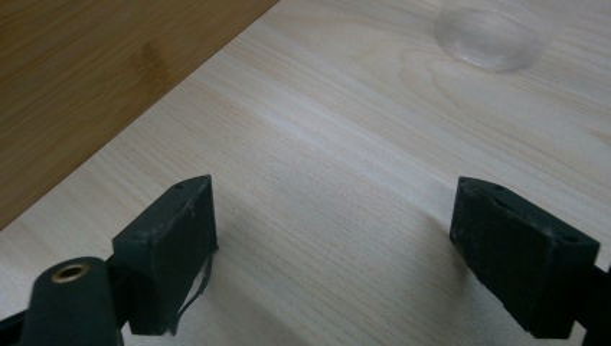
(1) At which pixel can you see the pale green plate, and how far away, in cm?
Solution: No pale green plate in view, so I can't say.
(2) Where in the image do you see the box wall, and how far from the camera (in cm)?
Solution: <92, 80>, 10.5 cm
